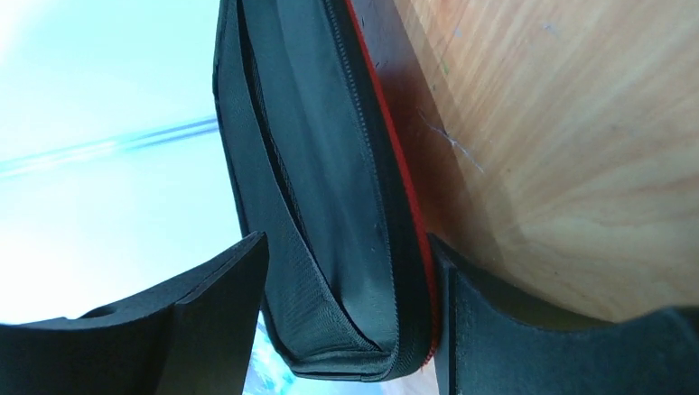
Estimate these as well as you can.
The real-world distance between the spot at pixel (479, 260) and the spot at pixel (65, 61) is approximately 30.4 inches.
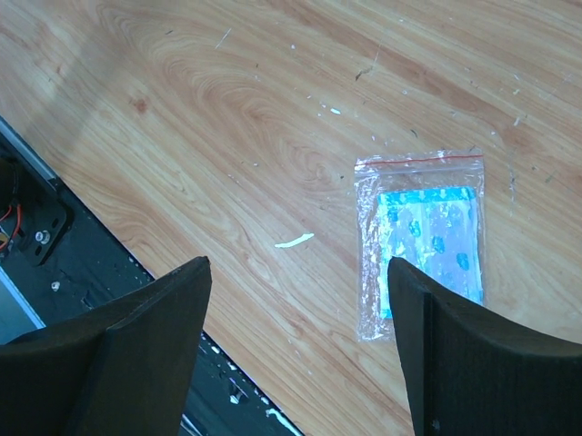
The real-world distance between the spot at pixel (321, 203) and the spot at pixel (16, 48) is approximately 16.6 inches.
